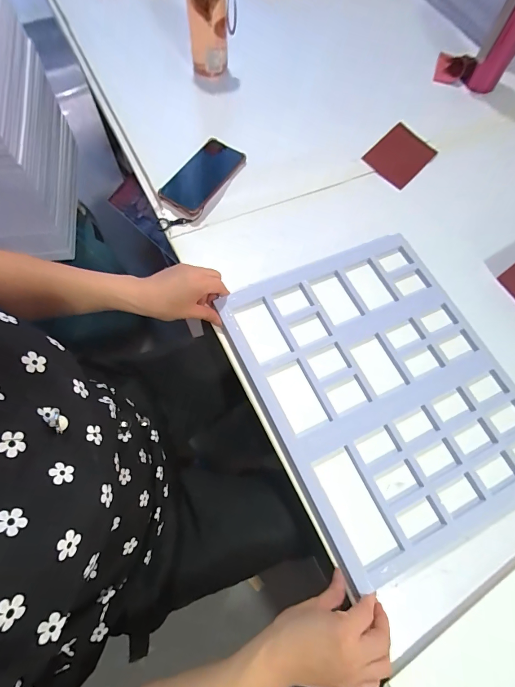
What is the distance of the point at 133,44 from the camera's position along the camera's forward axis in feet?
3.106

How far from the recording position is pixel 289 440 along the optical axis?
0.404m

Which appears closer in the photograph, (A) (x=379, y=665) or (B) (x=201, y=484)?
(A) (x=379, y=665)

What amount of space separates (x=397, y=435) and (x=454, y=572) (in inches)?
6.90

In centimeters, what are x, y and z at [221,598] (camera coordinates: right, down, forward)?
(-11.2, 81.2, 90.9)

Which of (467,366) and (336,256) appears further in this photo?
(336,256)

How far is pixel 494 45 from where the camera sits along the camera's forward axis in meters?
0.740

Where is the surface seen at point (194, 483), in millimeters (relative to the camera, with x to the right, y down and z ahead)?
(-102, 232, 491)

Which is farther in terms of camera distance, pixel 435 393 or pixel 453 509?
pixel 435 393

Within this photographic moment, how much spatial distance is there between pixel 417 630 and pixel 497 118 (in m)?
0.993

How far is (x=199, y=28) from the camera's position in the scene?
674 mm

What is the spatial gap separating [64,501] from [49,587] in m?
0.048

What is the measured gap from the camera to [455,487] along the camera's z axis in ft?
1.316

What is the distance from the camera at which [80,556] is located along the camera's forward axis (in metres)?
0.192

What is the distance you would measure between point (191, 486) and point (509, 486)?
1.478 ft

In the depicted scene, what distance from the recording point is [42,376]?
238mm

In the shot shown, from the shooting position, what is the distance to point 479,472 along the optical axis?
40.9 centimetres

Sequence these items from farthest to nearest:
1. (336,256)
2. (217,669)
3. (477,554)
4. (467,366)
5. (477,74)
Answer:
(477,74) > (336,256) > (467,366) > (477,554) > (217,669)

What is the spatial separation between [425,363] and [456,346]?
6.2 centimetres

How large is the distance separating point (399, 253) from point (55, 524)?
0.594 meters

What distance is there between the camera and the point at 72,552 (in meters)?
0.187

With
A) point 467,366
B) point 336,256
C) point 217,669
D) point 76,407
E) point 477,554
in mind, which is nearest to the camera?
point 76,407

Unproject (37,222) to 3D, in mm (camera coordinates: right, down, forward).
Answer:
(-443, -234, 679)
